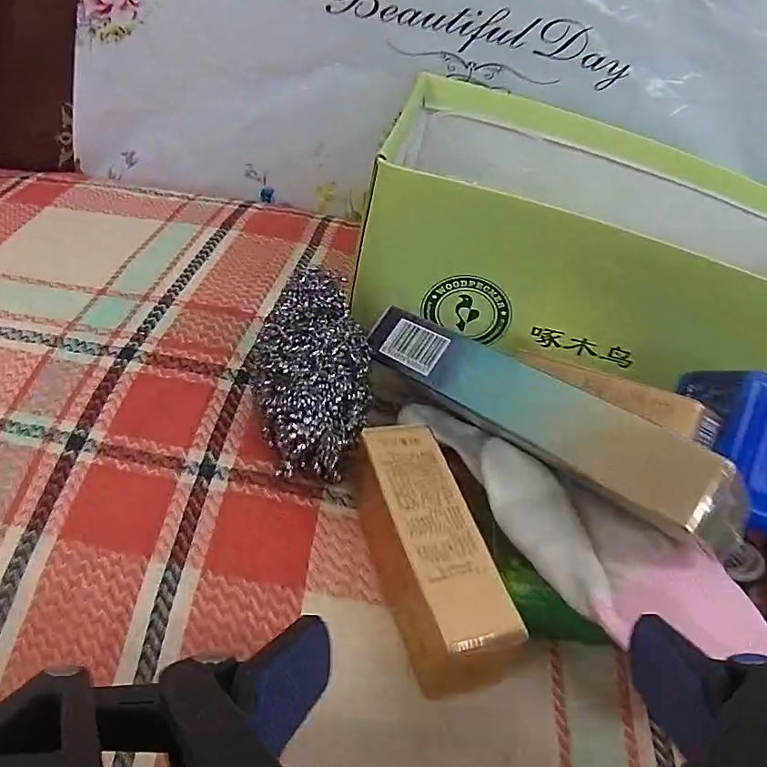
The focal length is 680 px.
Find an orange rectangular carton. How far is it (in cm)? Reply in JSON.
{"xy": [439, 557], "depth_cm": 18.5}
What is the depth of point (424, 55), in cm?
33.0
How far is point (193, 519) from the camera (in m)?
0.20
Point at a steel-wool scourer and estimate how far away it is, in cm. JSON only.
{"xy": [311, 383], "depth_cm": 21.7}
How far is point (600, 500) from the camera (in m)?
0.20
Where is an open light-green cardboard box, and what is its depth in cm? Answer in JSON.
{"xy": [635, 300], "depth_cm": 25.8}
